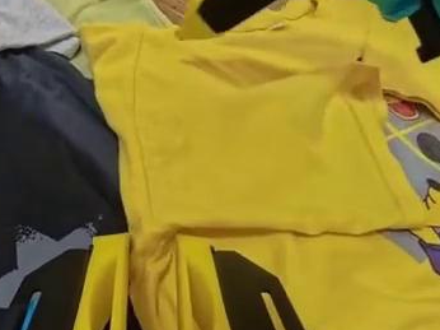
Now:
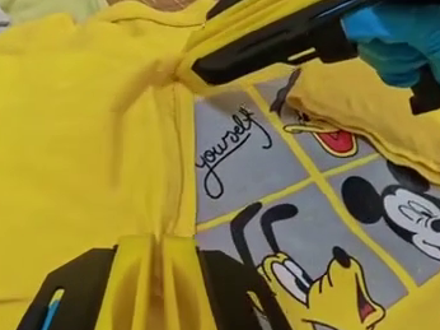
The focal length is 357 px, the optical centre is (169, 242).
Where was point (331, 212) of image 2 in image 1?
[415, 157]
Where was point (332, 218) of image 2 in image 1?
[418, 161]
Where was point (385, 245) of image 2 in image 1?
out of view
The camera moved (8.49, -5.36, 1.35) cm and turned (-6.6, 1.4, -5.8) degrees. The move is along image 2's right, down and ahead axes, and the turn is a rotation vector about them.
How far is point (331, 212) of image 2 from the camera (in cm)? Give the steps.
In image 1: (415, 157)
Lens distortion: too large to triangulate
Depth by eye: about 21.8 cm
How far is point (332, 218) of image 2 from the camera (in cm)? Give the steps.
In image 1: (418, 161)
Lens distortion: too large to triangulate
Depth by eye: about 21.6 cm
